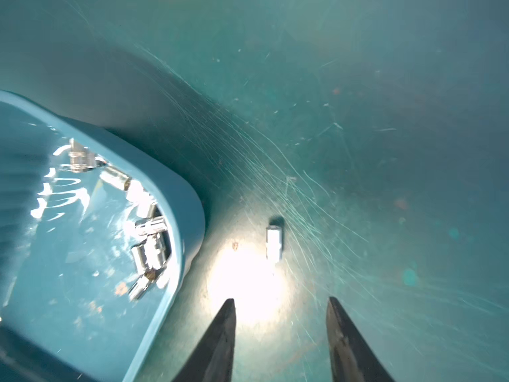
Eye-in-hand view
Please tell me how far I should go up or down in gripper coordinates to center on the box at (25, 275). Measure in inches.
2.5 down
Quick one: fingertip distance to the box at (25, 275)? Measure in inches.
9.7
